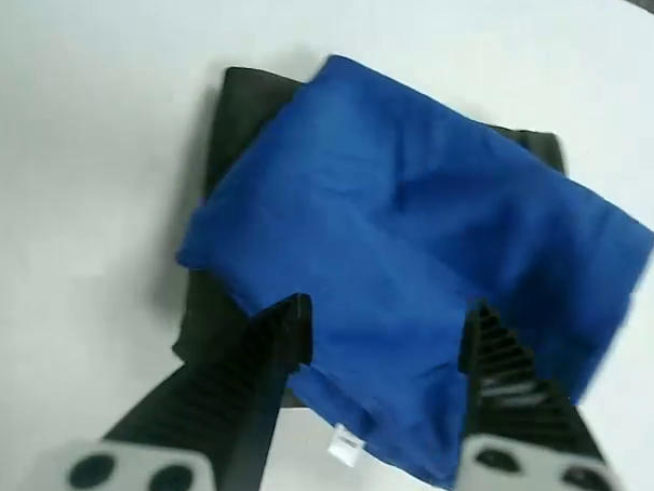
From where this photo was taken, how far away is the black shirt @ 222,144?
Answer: About 224 mm from the camera.
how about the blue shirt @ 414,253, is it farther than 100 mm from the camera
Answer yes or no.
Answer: Yes.
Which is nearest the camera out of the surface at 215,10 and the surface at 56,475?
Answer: That would be the surface at 56,475.
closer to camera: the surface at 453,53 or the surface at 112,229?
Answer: Looks like the surface at 112,229.
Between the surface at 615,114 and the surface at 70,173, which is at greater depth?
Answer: The surface at 615,114 is further away.
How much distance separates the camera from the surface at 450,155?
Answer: That's 215 mm.
